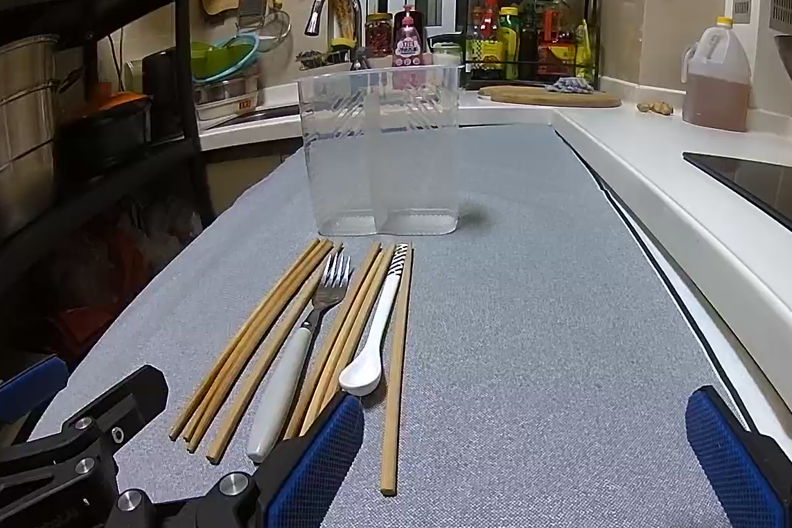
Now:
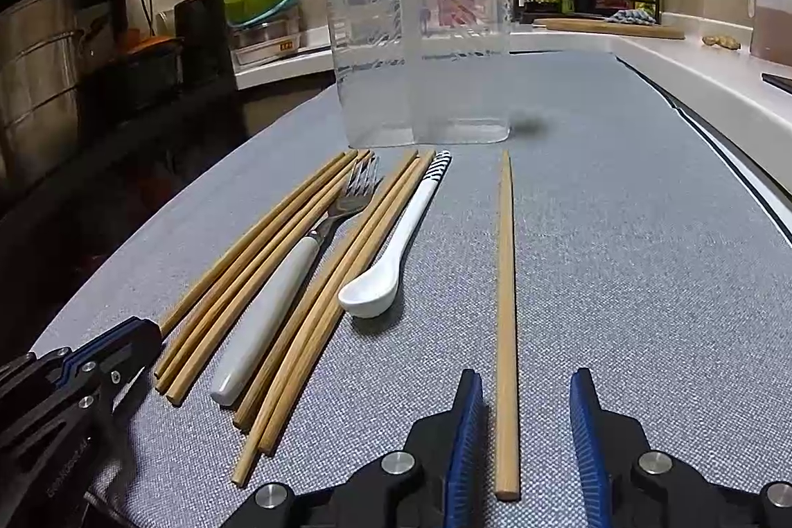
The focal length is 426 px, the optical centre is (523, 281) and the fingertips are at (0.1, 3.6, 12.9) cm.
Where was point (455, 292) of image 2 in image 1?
[423, 374]
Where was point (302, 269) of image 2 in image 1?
[301, 355]
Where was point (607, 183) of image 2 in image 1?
[538, 275]
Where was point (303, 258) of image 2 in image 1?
[301, 345]
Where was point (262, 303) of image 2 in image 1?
[276, 383]
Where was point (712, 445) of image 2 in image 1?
[607, 476]
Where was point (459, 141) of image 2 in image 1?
[415, 233]
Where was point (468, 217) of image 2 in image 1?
[427, 311]
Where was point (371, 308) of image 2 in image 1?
[365, 389]
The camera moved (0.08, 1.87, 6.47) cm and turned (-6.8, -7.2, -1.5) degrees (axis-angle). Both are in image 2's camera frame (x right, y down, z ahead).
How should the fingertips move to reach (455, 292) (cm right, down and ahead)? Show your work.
In image 1: (423, 374)
Lens distortion: too large to triangulate
Depth ~ 17.5 cm
Right of the camera = (x - centre x) * depth / focal length = (455 - 523) * 17.5 / 426 = -2.8 cm
Down from the camera = (y - centre y) * depth / focal length = (292 - 281) * 17.5 / 426 = 0.5 cm
From the fingertips = (right, down, depth) - fingertips = (-2.8, 0.5, 17.5) - (0.1, 3.6, 12.9) = (-2.9, -3.1, 4.6) cm
Between the fingers? no
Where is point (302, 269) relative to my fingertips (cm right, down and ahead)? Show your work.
In image 1: (301, 355)
Lens distortion: too large to triangulate
Depth ~ 17.9 cm
Right of the camera ~ -10.3 cm
Down from the camera ~ -0.6 cm
From the fingertips = (right, down, depth) - fingertips = (-10.3, -0.6, 17.9) - (0.1, 3.6, 12.9) = (-10.4, -4.2, 5.0) cm
Between the fingers? no
